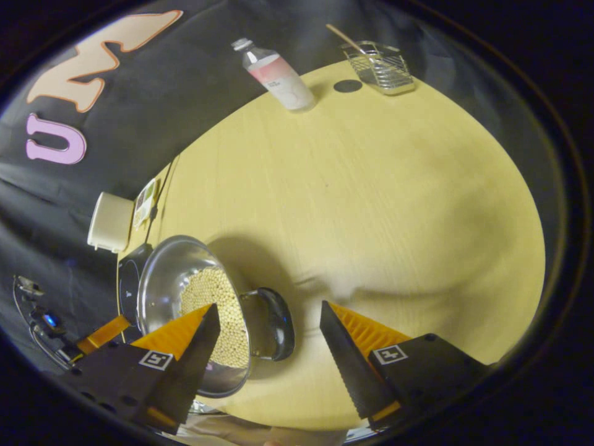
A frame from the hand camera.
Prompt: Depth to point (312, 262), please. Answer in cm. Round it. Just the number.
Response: 22

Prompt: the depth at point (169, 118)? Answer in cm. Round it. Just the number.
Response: 36

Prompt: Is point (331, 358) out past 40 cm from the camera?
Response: no

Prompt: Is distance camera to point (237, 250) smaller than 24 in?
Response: yes

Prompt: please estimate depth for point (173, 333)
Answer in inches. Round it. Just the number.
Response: 3

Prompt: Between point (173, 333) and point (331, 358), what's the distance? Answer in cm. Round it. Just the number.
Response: 17

